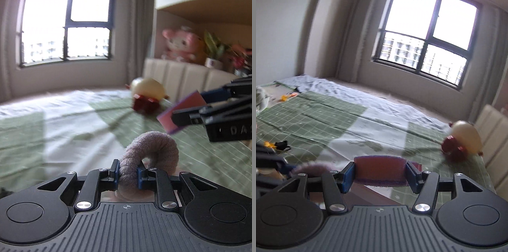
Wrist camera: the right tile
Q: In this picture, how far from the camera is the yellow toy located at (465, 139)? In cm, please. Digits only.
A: 65.5
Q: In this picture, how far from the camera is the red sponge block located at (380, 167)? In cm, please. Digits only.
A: 12.0
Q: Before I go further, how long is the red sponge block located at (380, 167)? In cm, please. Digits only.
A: 4.2
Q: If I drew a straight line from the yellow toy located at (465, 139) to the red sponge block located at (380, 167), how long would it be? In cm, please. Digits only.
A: 69.6
